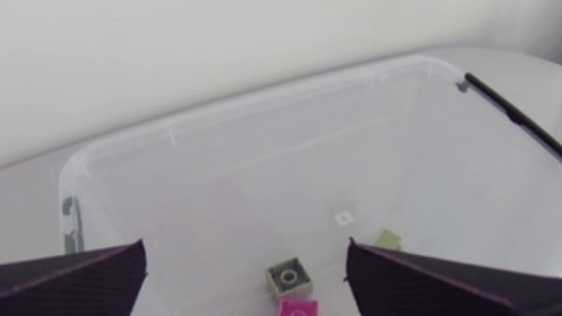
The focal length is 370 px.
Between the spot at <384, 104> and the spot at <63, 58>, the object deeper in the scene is the spot at <63, 58>.
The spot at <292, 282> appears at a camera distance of 0.30m.
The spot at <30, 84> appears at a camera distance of 0.40m.
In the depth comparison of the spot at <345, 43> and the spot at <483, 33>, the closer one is the spot at <345, 43>.
